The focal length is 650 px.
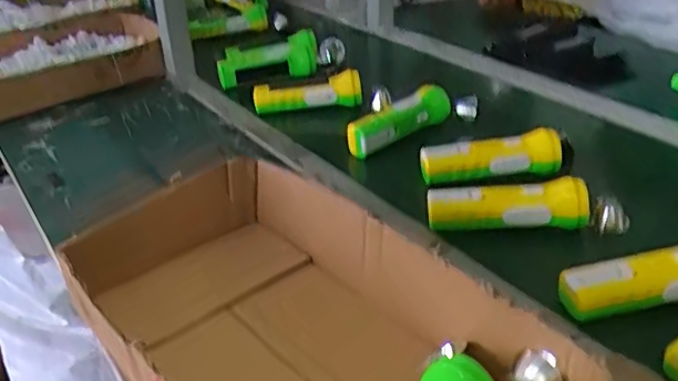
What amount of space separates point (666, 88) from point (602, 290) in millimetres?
560

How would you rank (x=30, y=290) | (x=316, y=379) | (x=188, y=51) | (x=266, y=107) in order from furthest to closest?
(x=188, y=51) > (x=30, y=290) > (x=266, y=107) > (x=316, y=379)

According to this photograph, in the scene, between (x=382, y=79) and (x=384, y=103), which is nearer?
(x=384, y=103)

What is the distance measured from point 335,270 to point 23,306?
0.755m

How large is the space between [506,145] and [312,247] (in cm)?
28.9

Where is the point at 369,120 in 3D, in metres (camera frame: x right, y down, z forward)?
(0.040, -0.093, 0.863)

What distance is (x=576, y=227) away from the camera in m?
0.686

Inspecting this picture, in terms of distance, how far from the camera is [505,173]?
30.92 inches

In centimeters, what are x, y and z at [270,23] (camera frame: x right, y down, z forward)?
(-14.4, -35.2, 138.0)

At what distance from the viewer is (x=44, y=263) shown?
1061 millimetres

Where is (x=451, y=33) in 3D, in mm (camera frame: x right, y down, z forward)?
(291, -406, 1695)

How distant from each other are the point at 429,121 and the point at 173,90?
0.445 meters

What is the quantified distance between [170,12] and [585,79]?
0.691 meters

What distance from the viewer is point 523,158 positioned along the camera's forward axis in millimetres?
780

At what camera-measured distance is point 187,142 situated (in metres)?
1.062

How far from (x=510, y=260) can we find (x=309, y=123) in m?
0.447

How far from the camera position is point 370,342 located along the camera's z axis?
0.692 metres

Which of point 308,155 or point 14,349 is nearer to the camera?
point 308,155

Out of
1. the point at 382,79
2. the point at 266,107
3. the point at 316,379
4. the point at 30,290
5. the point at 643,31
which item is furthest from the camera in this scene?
the point at 643,31

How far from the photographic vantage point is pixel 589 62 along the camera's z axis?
3.598 feet

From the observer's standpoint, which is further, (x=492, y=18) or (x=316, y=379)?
(x=492, y=18)

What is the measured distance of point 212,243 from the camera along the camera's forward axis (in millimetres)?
695

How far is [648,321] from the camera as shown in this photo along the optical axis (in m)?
0.571
